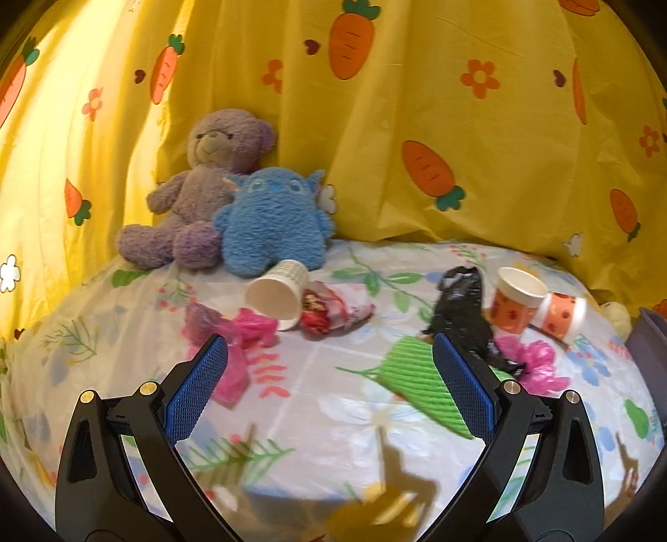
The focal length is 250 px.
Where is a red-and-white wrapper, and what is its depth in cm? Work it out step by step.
Pixel: (329, 305)
Edge pixels: (302, 306), (374, 311)
Span in the image = √((374 − 302)² + (311 − 306)²) = 72 px
Physical span ≈ 8.4 cm
Depth = focal length × physical span / span in the image = 250 × 8.4 / 72 = 29.2 cm
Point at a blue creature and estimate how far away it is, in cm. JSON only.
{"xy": [274, 221], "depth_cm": 37.3}
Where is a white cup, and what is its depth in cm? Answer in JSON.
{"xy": [274, 294], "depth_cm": 26.9}
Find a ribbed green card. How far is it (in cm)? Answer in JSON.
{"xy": [406, 371], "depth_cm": 20.3}
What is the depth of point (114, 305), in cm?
27.4
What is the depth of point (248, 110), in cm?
46.0
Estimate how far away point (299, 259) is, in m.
0.38
